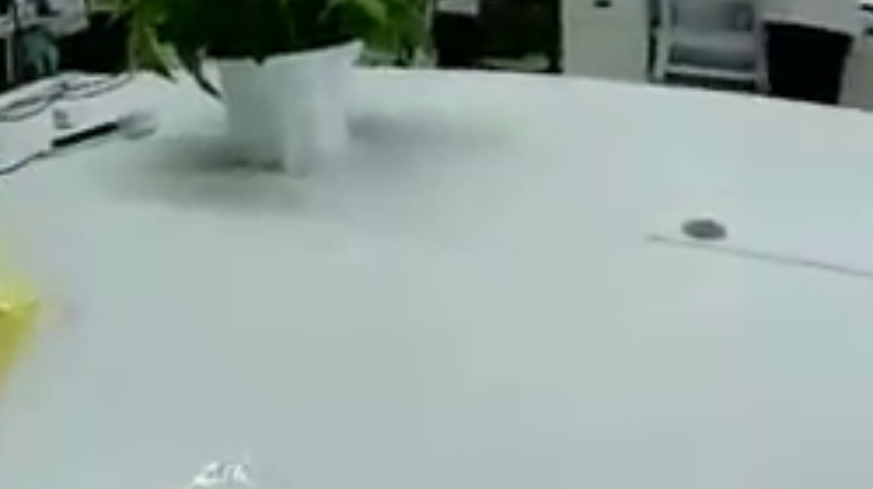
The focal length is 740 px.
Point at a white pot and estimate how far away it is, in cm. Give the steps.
Position in the image: (288, 103)
Edge pixels: (229, 121), (343, 105)
Apparent size = sqrt((343 - 229)^2 + (121 - 105)^2) = 115 px
Actual size: about 12.7 cm
Depth = focal length * actual size / apparent size = 740 * 12.7 / 115 = 81.7 cm
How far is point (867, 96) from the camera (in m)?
2.420
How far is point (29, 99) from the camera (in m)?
1.509
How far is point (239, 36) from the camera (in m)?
0.727
